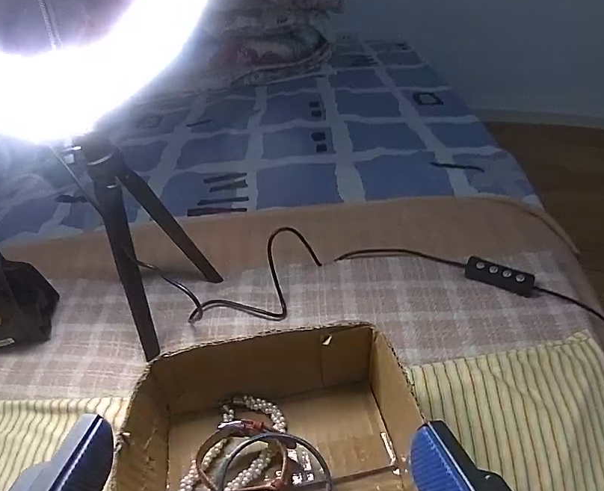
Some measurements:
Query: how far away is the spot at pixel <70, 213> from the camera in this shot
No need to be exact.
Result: 0.62 metres
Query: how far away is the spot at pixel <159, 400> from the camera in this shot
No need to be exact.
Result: 0.30 metres
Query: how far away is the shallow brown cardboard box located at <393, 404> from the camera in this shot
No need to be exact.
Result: 0.28 metres
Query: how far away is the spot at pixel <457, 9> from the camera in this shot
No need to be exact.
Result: 1.36 metres
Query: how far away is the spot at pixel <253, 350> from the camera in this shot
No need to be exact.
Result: 0.30 metres
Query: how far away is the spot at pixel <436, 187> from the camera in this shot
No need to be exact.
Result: 0.59 metres
